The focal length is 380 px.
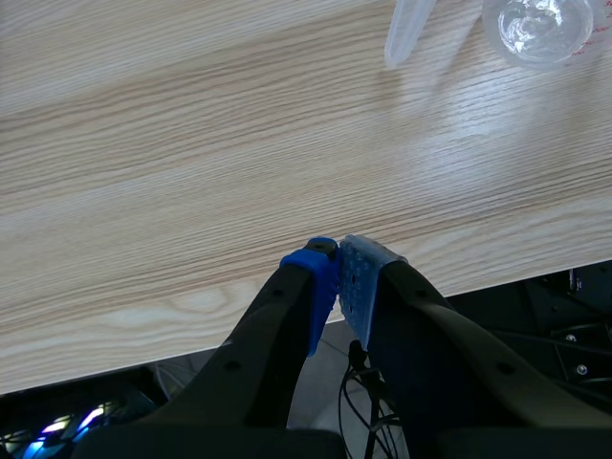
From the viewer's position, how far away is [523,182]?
21.2 cm

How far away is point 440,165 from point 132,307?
207 mm

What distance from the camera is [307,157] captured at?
237 mm

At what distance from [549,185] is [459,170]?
0.05 meters

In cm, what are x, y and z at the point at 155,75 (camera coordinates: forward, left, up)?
(27.0, 11.1, 11.7)

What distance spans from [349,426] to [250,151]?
762 millimetres

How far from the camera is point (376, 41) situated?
0.25 meters

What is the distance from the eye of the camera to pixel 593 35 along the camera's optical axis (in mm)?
222

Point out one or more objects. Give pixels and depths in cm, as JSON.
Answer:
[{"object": "tabletop", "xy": [190, 143], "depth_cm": 25.3}]

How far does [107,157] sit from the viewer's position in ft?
0.86

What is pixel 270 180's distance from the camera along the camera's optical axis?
238 millimetres

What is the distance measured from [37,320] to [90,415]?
2.465 ft

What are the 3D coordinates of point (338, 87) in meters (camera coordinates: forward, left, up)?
(0.244, -0.019, 0.097)

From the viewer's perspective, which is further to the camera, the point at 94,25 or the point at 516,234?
the point at 94,25

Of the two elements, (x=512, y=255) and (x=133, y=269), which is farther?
(x=133, y=269)

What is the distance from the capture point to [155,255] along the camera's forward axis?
0.787ft

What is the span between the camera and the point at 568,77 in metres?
0.22

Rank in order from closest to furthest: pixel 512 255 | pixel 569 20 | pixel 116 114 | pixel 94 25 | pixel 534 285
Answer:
pixel 512 255 → pixel 569 20 → pixel 116 114 → pixel 94 25 → pixel 534 285
